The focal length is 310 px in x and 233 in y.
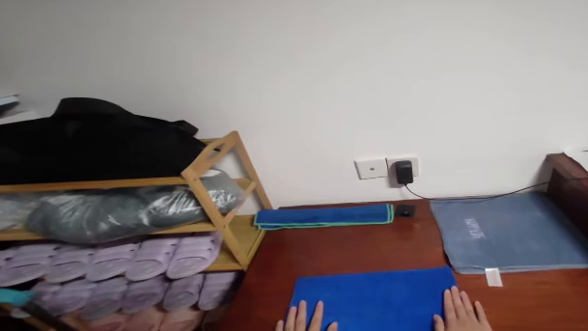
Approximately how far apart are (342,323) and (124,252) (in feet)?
2.087

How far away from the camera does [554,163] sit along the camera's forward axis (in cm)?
70.3

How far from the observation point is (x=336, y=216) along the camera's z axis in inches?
35.73

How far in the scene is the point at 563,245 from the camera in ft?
2.003

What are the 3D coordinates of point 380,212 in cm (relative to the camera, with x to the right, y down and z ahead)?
(24.4, 17.8, 87.3)

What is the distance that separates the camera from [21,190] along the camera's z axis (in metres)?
0.883

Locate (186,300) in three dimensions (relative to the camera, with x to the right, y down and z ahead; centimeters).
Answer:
(-26.9, 48.2, 101.6)

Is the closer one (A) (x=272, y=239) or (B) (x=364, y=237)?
(B) (x=364, y=237)

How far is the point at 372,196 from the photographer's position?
940mm

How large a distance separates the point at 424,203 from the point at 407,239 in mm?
165

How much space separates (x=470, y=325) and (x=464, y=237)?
263 mm

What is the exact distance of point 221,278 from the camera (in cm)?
102.0

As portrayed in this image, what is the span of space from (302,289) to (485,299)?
38.3 cm

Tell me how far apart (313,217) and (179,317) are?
60.0 centimetres

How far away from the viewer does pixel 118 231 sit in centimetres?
78.7

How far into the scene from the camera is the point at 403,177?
0.802 metres

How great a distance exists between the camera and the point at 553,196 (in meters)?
0.756

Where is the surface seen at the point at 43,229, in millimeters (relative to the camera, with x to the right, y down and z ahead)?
(-485, 166, 831)

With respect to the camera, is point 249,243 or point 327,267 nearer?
point 327,267

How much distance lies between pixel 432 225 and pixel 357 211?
0.221m
